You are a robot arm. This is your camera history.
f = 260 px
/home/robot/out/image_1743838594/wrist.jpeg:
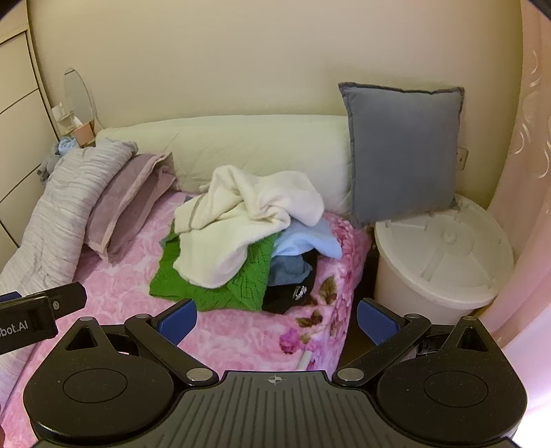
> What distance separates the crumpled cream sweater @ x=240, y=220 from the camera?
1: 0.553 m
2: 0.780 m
1
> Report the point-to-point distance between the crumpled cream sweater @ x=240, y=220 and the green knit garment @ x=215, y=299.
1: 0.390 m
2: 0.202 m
2
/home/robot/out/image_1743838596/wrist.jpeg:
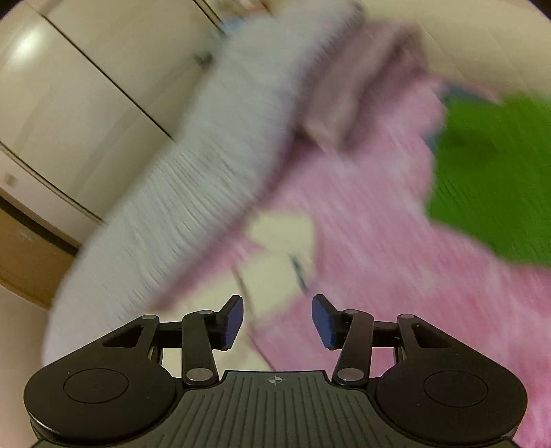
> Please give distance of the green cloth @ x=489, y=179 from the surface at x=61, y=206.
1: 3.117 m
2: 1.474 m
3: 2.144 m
3
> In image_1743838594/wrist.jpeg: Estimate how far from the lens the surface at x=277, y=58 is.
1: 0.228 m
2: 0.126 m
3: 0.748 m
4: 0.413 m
3
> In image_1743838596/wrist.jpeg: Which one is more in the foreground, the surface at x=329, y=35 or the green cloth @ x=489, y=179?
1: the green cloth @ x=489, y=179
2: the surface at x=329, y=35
1
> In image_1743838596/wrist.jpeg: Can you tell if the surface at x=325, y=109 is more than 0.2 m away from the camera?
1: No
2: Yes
2
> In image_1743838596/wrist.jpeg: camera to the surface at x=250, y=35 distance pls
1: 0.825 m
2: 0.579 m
2
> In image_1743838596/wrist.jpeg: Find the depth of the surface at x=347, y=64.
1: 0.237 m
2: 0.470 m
2
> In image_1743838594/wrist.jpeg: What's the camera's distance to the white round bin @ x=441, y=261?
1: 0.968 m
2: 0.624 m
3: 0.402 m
2
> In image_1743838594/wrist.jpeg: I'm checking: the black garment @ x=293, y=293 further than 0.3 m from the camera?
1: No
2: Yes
2
